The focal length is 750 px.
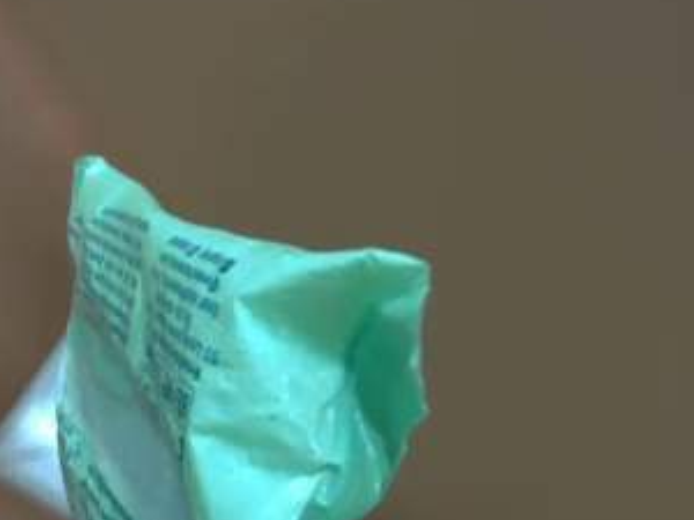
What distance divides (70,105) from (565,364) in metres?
0.42

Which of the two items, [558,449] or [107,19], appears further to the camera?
[107,19]

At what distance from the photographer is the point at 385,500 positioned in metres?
0.60

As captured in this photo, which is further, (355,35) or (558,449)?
(558,449)

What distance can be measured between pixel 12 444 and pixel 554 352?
1.095ft

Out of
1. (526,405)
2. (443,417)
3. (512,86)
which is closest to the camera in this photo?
(512,86)

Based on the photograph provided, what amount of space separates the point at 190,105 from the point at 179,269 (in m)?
0.46

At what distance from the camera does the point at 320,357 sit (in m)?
0.09

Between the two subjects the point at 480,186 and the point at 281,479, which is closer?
the point at 281,479

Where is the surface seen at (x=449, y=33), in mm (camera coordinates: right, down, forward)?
(53, -122, 424)

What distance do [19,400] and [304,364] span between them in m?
0.43

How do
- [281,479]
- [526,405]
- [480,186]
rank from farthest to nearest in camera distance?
[526,405]
[480,186]
[281,479]

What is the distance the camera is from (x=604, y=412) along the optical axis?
471 mm

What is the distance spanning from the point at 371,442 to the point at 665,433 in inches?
16.17

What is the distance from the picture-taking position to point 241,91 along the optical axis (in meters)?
0.51

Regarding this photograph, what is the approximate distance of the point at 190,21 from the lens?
20.12 inches

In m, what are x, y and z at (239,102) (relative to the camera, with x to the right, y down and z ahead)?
(-0.075, -0.108, 0.517)

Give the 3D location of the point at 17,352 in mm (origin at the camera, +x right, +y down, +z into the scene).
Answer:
(-221, 62, 475)

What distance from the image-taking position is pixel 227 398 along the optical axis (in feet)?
0.29

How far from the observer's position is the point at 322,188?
51.1cm

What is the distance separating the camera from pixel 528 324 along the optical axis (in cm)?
47.4

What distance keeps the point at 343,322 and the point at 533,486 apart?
472mm

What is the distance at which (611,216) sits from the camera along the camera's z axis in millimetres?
419
